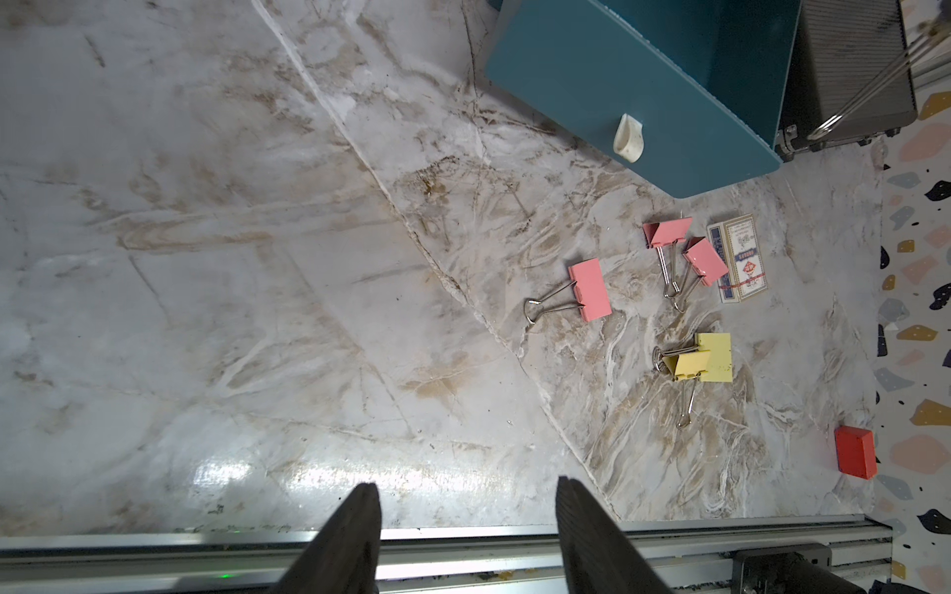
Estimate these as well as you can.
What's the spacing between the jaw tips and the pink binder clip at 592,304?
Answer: roughly 0.241 metres
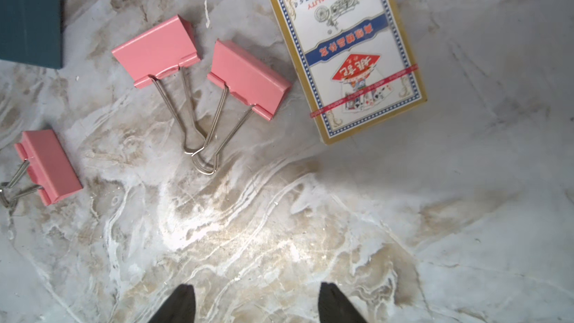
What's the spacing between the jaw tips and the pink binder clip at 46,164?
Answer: roughly 0.183 metres
